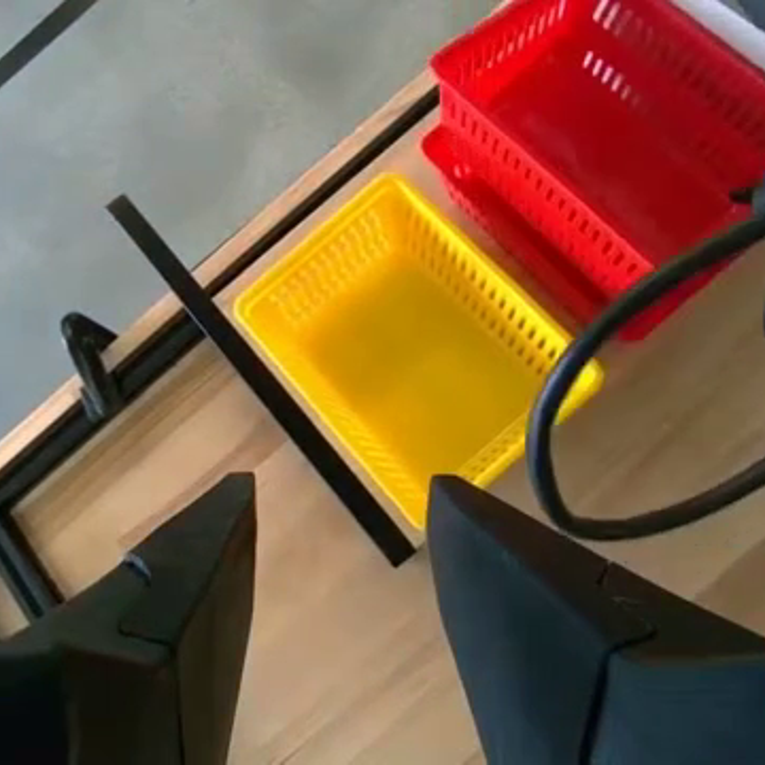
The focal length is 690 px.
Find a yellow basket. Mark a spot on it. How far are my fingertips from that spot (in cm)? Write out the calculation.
Where the fingertips would meet: pixel (355, 509), depth ≈ 11.0 cm
Yellow basket: pixel (404, 349), depth ≈ 40.2 cm
Ahead = object depth − fingertip depth = 40.2 − 11.0 = 29.2 cm
Right of the fingertips ≈ 5.6 cm
Down from the fingertips ≈ -4.2 cm
Distance = √(ahead² + right² + down²) = √(29.2² + 5.6² + (-4.2)²) = 30.0 cm
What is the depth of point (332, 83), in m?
1.483
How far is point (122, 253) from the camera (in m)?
1.519
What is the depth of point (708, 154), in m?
0.389
